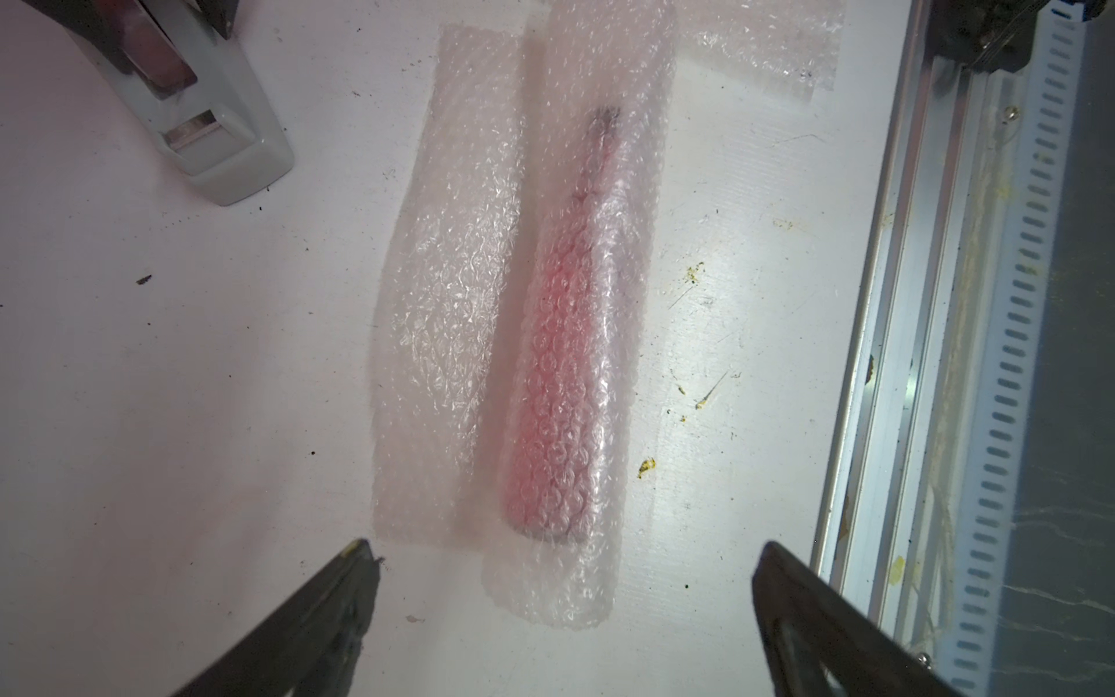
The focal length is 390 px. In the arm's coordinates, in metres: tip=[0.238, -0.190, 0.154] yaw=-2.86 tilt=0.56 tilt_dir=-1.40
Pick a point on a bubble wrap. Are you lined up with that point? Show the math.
Bubble wrap: at (459, 216)
Spot straight below the gripper: (545, 478)
Offset right in the image ≈ -0.051 m
Offset up in the image ≈ 0.136 m
Image right, in the arm's axes = (cos(yaw), sin(yaw)) = (cos(-2.86), sin(-2.86)) = (-0.961, -0.278)
Image up, in the arm's axes = (-sin(yaw), cos(yaw)) = (0.278, -0.961)
Move = offset right * image right + offset up * image up = -0.051 * (-0.961, -0.278) + 0.136 * (0.278, -0.961) = (0.087, -0.117) m
Goal = tip + move = (0.238, -0.190) + (0.087, -0.117) = (0.325, -0.307) m
Distance to move = sqrt(0.087^2 + (-0.117)^2) = 0.146 m
Lined up (within 0.02 m)? 0.146 >= 0.02, so no
